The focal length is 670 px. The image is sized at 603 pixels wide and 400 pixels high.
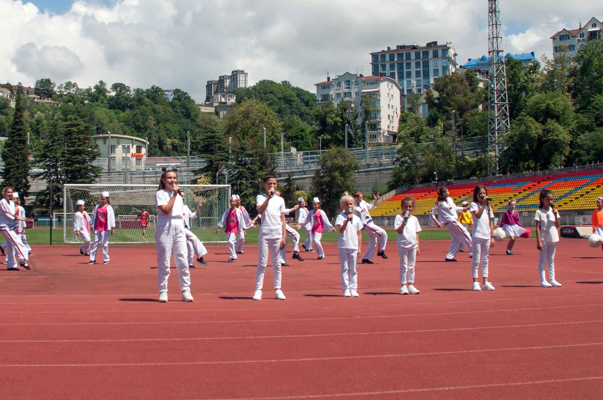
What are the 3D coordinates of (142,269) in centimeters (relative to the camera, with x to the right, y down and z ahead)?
(-435, 189, 1803)

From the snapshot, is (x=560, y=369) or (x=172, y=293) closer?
(x=560, y=369)

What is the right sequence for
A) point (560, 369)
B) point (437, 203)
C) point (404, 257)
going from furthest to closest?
point (437, 203) > point (404, 257) > point (560, 369)

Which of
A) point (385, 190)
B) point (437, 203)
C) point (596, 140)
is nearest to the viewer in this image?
point (437, 203)

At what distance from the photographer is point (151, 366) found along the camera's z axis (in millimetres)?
6937

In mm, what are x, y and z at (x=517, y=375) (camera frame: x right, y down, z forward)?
(2055, 1675, 6895)

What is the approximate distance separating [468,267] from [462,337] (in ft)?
34.7

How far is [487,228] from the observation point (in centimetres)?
1307

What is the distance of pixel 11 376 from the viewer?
21.2 feet

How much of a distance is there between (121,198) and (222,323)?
24795 millimetres

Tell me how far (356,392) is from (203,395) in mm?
1367

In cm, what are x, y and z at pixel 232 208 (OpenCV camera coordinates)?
(-220, 28, 2106)

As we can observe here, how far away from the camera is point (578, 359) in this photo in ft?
24.7

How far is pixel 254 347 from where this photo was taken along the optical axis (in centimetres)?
790

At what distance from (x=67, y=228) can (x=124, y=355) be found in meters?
29.3

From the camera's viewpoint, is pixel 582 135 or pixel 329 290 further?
pixel 582 135

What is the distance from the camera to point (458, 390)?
638 cm

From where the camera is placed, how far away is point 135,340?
814cm

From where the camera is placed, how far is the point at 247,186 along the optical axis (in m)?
72.0

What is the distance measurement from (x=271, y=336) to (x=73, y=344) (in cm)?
241

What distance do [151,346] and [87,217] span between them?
586 inches

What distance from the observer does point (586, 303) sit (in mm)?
11432

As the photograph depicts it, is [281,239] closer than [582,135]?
Yes
